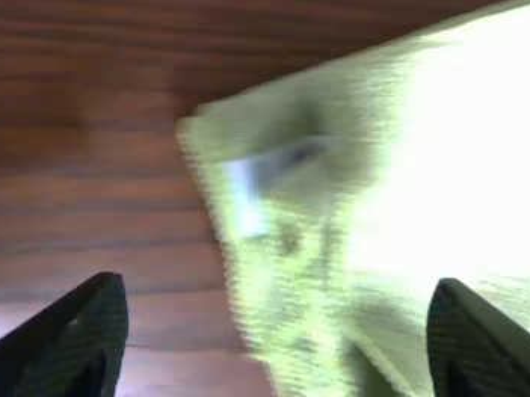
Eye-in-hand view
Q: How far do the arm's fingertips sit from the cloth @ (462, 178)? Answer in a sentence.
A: Measured at the fingertips, my distance to the cloth @ (462, 178) is 9 cm.
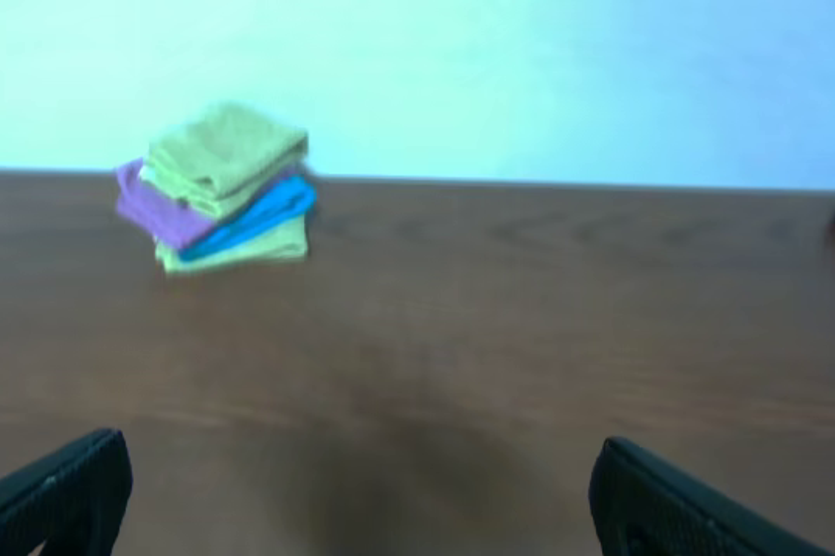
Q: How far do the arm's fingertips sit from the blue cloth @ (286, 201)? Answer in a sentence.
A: Measured at the fingertips, my distance to the blue cloth @ (286, 201) is 45 cm.
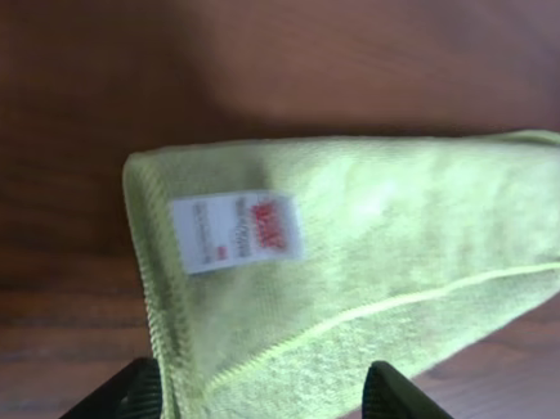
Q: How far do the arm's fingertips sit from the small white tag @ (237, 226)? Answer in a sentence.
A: Measured at the fingertips, my distance to the small white tag @ (237, 226) is 5 cm.
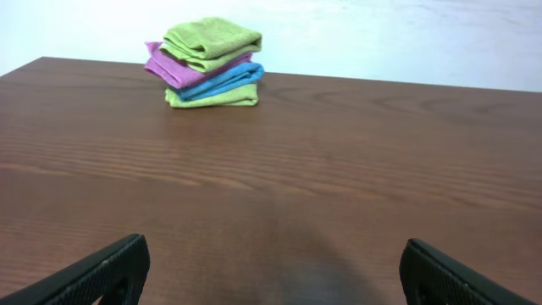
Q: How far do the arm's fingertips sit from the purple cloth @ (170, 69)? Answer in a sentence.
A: Measured at the fingertips, my distance to the purple cloth @ (170, 69) is 40 cm.
